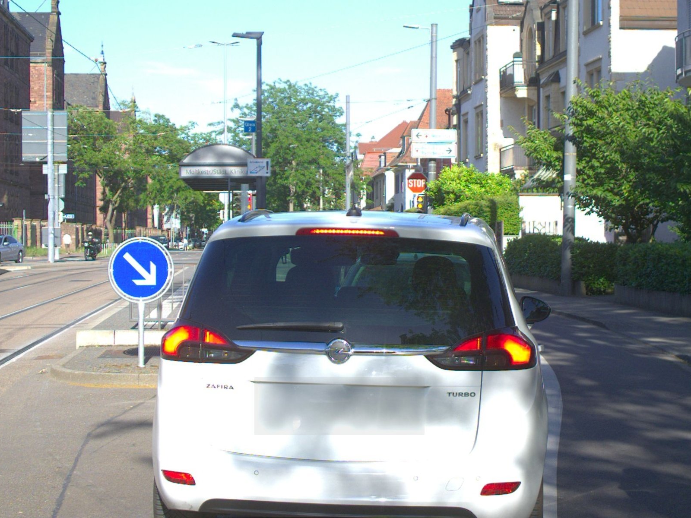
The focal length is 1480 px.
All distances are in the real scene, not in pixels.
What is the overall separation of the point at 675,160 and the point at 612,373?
1347 cm

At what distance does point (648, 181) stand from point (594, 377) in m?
18.9

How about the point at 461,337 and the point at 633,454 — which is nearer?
the point at 461,337

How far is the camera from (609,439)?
11.5 metres

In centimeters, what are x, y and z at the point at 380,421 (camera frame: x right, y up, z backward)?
(15, -70, -637)

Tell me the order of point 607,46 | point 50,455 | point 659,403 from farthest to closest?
point 607,46 > point 659,403 > point 50,455

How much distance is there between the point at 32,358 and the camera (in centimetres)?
1799

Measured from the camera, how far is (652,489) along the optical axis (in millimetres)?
9399

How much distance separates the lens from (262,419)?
631cm

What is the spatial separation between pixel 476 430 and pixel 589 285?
28823 millimetres

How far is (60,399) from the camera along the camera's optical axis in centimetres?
1339

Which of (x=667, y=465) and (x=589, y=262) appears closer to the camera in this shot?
(x=667, y=465)

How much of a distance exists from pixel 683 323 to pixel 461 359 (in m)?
19.4

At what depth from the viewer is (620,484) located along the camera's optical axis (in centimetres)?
947

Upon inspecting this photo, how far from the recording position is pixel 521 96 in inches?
2637

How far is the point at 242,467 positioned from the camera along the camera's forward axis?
6.34 m

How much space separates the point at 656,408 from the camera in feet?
44.6

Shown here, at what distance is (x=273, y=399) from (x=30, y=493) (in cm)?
289

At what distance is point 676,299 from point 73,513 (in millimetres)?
21164

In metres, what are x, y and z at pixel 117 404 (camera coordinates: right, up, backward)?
(-2.00, -1.27, -12.93)

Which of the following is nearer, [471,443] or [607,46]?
[471,443]

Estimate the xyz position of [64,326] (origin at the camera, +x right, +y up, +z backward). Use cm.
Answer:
(-453, -108, -2385)

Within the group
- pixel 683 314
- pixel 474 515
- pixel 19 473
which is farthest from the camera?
pixel 683 314
